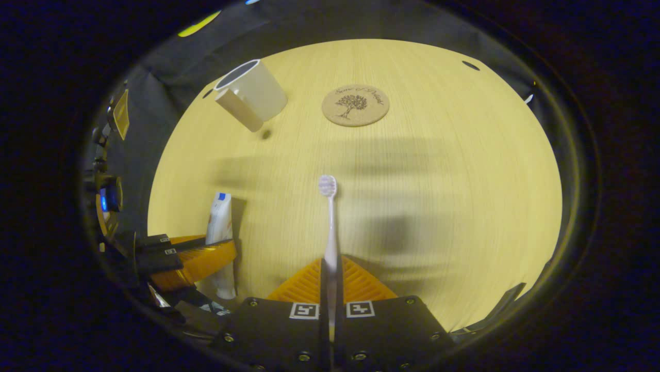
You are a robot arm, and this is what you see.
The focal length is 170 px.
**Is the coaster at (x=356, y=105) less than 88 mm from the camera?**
Nope.

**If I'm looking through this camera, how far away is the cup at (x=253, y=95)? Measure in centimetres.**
17.2 cm.

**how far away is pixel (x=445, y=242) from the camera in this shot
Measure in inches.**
5.1 in.

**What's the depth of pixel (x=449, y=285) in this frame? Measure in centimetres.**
11.4 cm.

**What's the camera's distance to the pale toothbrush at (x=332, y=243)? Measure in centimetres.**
15.0 cm.

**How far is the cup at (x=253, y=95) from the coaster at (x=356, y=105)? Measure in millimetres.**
142 mm.

